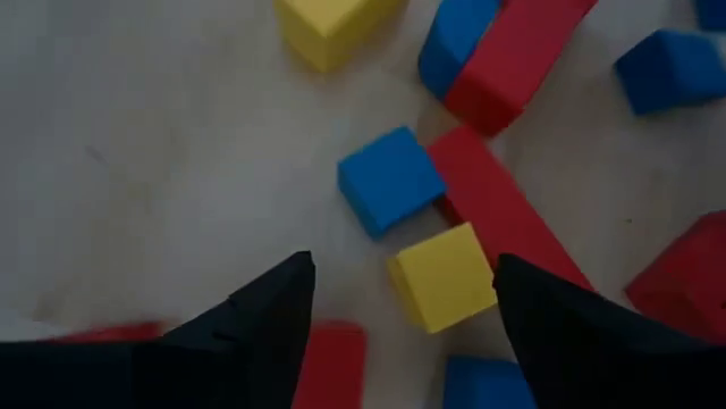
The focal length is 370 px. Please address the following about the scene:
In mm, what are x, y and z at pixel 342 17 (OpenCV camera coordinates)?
(-9, -74, 144)

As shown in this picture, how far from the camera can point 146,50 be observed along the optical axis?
164 mm

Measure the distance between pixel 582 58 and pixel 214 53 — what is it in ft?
0.59

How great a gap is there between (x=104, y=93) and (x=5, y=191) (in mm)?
54

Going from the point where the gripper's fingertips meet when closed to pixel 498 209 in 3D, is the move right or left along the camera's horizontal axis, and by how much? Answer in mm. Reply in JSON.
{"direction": "right", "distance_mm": 44}

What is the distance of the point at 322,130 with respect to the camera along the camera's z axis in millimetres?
165

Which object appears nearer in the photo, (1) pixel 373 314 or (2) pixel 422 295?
(2) pixel 422 295

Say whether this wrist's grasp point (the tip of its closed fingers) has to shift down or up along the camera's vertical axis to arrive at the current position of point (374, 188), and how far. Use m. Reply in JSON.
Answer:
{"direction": "up", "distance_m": 0.025}

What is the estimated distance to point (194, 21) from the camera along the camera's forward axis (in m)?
0.17

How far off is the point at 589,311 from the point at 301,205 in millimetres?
115

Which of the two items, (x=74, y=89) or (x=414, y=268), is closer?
(x=414, y=268)

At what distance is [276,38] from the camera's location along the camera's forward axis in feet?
0.56

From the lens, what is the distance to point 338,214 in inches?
6.26

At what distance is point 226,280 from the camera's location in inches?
5.88

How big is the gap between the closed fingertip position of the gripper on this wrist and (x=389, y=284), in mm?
49

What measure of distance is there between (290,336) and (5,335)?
0.430 feet

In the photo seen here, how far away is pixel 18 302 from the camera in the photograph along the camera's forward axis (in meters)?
0.14

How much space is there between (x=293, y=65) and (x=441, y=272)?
114 millimetres

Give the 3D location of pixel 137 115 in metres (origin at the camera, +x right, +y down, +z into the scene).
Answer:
(-0.098, -0.039, 0.158)

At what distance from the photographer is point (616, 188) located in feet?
0.58

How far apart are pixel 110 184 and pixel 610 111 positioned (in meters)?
0.23

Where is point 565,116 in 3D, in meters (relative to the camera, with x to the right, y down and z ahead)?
(0.099, -0.044, 0.180)

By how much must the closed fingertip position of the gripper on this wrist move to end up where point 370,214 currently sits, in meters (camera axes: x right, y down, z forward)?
(-0.009, -0.016, 0.023)

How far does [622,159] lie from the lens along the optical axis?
179 millimetres
